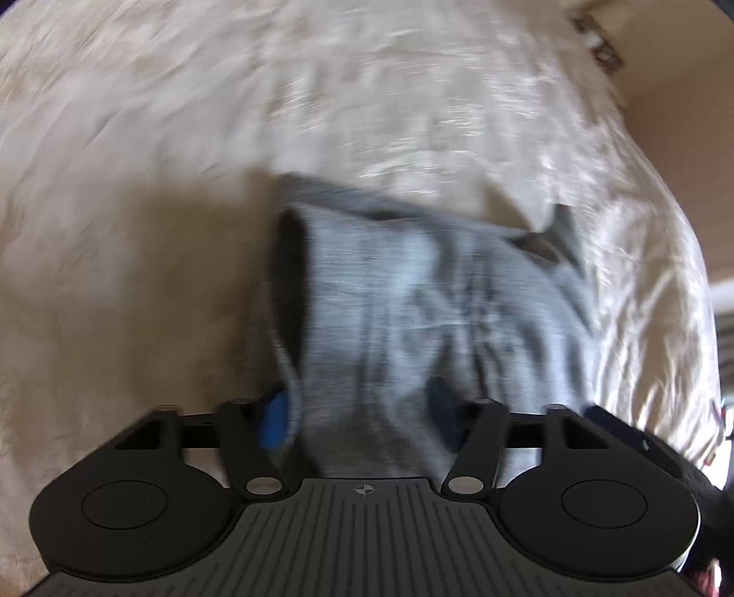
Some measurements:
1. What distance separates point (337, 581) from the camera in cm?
About 4.1 centimeters
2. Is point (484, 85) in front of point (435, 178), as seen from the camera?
No
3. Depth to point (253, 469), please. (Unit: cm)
About 6.7 centimeters
